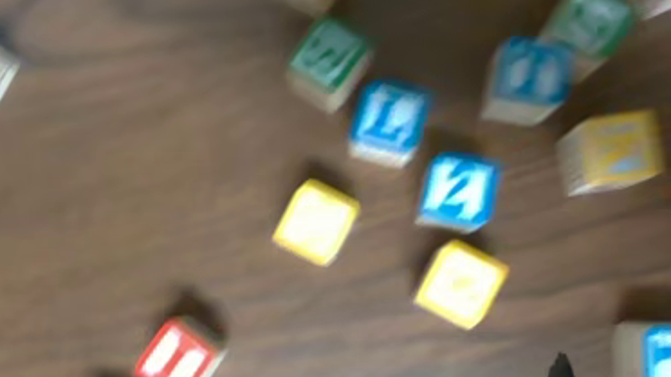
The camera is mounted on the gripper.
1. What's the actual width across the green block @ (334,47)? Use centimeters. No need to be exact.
3 centimetres
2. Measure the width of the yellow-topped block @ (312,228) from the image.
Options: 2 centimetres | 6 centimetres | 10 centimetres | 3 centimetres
3 centimetres
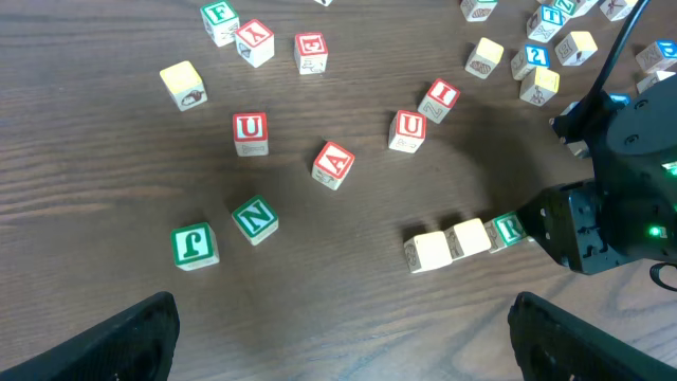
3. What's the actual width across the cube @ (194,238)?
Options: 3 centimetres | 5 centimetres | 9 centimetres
3 centimetres
